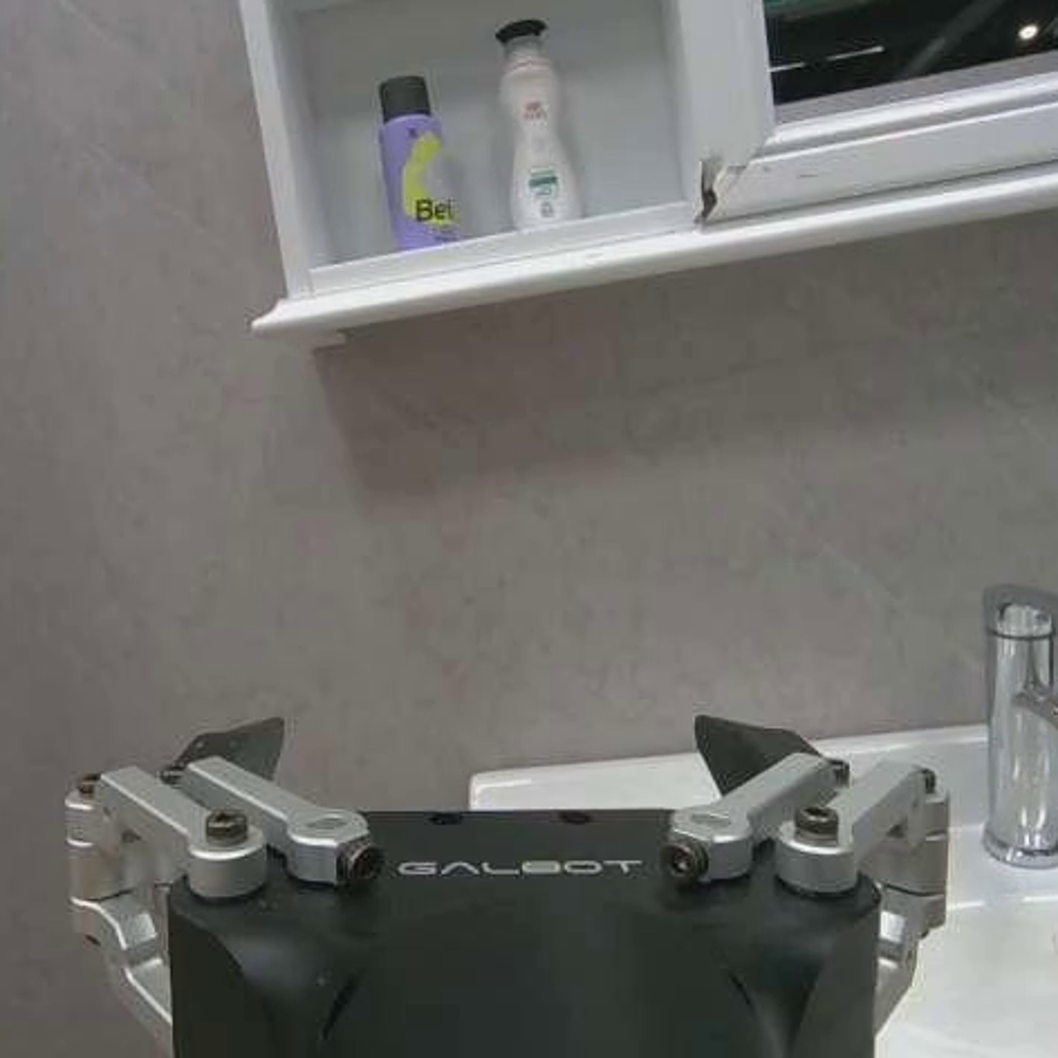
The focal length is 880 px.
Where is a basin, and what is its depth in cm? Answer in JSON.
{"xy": [1041, 967], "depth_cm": 55.9}
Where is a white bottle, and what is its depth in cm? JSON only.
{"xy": [543, 178], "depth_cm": 60.4}
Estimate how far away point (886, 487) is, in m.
0.66
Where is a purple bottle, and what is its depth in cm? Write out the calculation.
Position in the image: (420, 193)
Endpoints: (402, 77), (428, 245)
Size in the image = sqrt((428 - 402)**2 + (245 - 77)**2) = 170 px
True size ~ 11.6 cm
Distance = focal length * true size / size in the image = 880 * 11.6 / 170 = 60.0 cm
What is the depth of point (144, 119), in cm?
69.9
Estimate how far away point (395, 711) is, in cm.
73.4
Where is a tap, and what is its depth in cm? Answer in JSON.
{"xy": [1032, 716], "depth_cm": 57.6}
